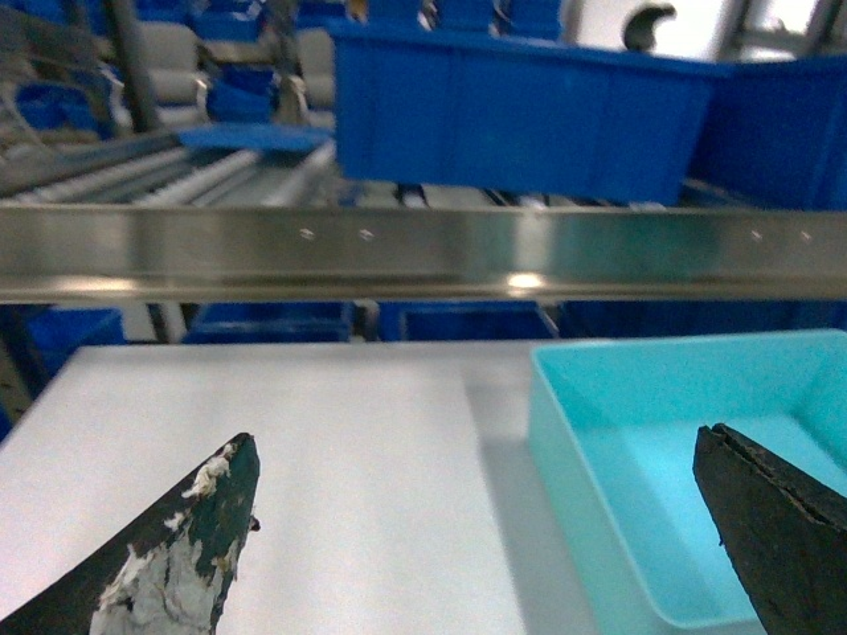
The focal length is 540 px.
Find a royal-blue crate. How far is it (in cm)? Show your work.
Position in the image: (442, 106)
Edge pixels: (337, 99), (699, 130)
Apparent size = sqrt((699 - 337)^2 + (130 - 99)^2) = 363 px
True size: about 44.1 cm
Distance = focal length * true size / apparent size = 540 * 44.1 / 363 = 65.6 cm
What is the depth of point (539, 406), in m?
0.437
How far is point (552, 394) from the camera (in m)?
0.401
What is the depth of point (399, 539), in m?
0.409
